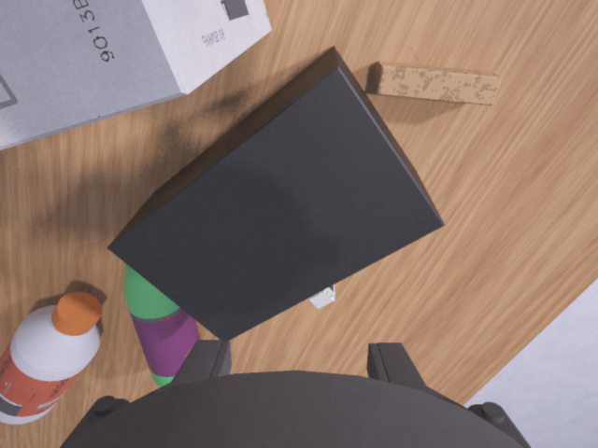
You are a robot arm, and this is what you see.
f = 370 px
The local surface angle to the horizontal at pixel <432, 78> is 0°.
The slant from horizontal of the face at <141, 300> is 17°.
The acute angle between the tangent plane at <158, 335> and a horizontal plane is 11°.
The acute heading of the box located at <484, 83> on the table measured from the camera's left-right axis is 5°.
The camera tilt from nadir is 32°.
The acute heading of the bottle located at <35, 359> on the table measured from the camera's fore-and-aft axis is 34°.
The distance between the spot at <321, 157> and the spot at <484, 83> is 4 inches.
